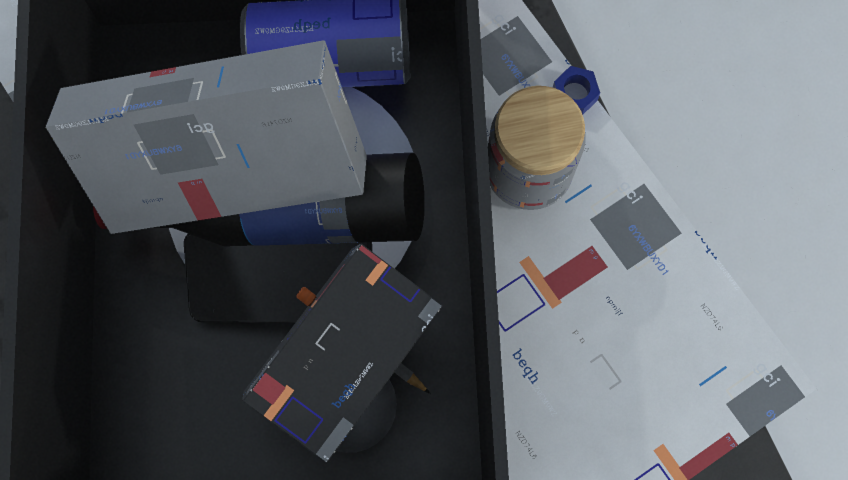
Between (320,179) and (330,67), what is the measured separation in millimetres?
73

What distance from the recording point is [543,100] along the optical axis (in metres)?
0.83

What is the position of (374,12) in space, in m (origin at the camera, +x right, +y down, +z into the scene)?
(-0.036, -0.166, 0.858)

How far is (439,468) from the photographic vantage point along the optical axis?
2.804 ft

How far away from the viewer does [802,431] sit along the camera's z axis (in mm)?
1539

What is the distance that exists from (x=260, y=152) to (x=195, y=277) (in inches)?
6.54

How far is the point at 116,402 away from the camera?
2.846 ft

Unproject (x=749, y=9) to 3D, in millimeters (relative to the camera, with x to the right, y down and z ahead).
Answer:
(468, -332, 1692)

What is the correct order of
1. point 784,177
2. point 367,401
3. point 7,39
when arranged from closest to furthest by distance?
1. point 367,401
2. point 7,39
3. point 784,177

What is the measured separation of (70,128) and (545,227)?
364 mm

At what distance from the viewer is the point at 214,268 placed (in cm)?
85.7

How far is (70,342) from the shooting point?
0.82 metres

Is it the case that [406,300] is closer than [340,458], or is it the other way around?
[406,300]

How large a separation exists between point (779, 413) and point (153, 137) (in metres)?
0.49

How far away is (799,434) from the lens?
1.54 m

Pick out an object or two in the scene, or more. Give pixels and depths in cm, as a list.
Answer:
- box (211, 138): 72.6 cm

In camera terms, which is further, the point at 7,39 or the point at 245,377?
the point at 7,39

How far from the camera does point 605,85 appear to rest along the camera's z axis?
5.457ft
